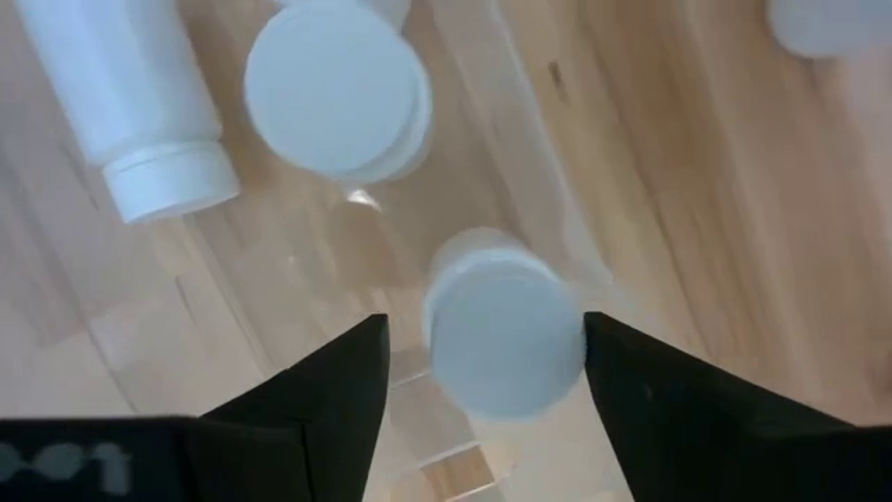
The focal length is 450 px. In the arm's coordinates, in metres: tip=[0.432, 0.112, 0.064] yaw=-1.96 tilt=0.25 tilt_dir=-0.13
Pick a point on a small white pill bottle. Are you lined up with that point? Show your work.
Small white pill bottle: at (503, 335)
Spot straight below the gripper: (490, 334)
Offset right in the picture ≈ 0.004 m
Offset up in the picture ≈ 0.002 m
Picture right, in the arm's axes = (cos(yaw), sin(yaw)) = (cos(-1.96), sin(-1.96)) = (-0.379, -0.925)
Picture up, in the arm's axes = (-sin(yaw), cos(yaw)) = (0.925, -0.379)
Move = offset right × picture right + offset up × picture up = 0.004 × (-0.379, -0.925) + 0.002 × (0.925, -0.379) = (0.000, -0.004) m
Goal = tip + move = (0.432, 0.112) + (0.000, -0.004) = (0.432, 0.108) m
Distance to move = √(0.000² + (-0.004)²) = 0.004 m
Lined up (within 0.02 m)? 0.004 < 0.02, so yes
